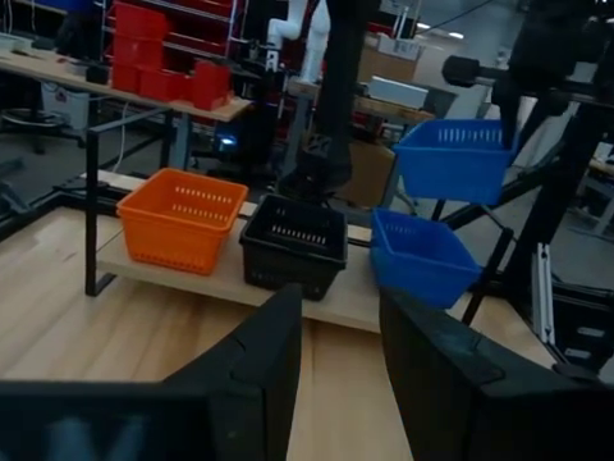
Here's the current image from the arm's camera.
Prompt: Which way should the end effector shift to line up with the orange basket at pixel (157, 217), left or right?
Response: Left.

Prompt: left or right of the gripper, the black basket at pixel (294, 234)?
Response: Left.

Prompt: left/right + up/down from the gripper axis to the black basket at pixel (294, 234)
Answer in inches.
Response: 1.3 in left, 5.3 in down.

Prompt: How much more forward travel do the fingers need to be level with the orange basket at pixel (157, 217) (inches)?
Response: 11.6 in.

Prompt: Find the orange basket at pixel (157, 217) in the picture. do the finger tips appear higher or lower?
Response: Lower.

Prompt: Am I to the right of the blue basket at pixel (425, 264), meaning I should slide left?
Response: No.

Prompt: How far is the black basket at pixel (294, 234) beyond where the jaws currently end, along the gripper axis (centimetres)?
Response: 42.7 cm.

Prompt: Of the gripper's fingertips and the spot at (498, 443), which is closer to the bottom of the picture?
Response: The spot at (498, 443).

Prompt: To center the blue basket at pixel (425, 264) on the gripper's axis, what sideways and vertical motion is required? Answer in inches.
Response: 4.6 in right, 5.3 in down.

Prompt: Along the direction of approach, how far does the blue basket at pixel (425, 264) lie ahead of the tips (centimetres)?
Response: 32.7 cm.

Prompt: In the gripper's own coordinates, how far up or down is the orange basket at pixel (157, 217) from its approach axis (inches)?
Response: 2.7 in down.

